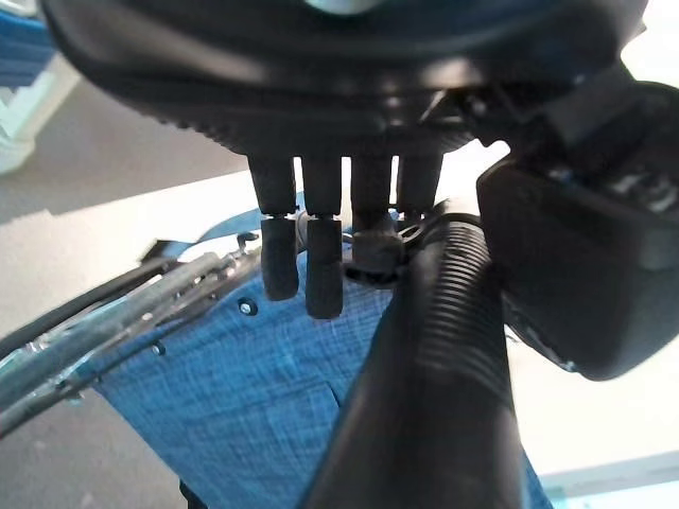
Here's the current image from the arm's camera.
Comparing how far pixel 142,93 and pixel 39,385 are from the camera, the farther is pixel 39,385.
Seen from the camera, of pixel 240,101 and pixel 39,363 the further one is pixel 39,363.
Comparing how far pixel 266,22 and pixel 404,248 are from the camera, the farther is pixel 404,248.
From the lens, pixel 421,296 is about seven centimetres away.
